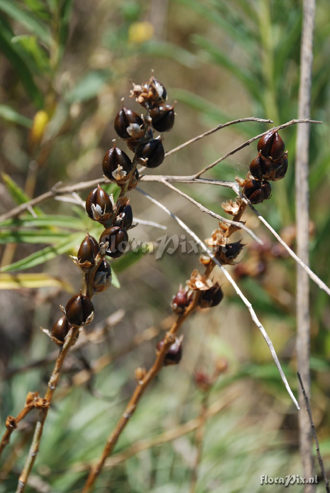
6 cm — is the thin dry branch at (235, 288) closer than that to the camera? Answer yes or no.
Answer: No
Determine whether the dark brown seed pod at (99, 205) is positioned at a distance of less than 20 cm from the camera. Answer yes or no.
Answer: Yes
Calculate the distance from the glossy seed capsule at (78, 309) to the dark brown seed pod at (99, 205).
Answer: 2.2 cm
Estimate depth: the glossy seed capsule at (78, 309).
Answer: 10.9 cm
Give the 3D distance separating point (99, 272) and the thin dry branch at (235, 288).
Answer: 2.9 cm
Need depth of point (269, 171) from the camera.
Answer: 10.8 cm
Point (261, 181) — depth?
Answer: 11.0 cm
